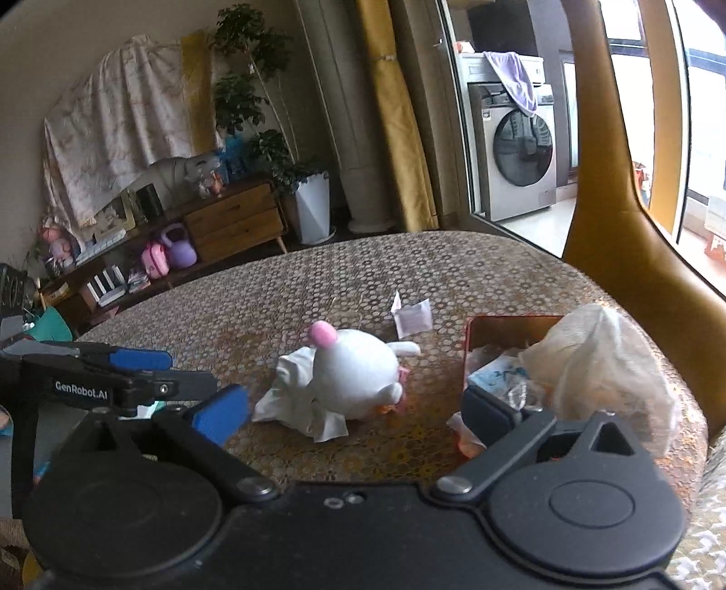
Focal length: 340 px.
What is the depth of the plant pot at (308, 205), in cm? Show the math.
Real span ≈ 24.9 cm
Edge pixels: (284, 210), (329, 208)
Apparent span = √((329 − 284)² + (210 − 208)²) = 45 px
Depth = focal length × real span / apparent span = 340 × 24.9 / 45 = 188.1 cm
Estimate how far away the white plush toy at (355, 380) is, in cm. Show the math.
Real span ≈ 8.8 cm
Edge pixels: (346, 419), (366, 333)
Apparent span = √((366 − 346)² + (419 − 333)²) = 88 px
Depth = focal length × real span / apparent span = 340 × 8.8 / 88 = 34.0 cm
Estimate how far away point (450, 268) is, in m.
0.55
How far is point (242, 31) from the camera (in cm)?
115.4
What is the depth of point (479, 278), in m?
0.51
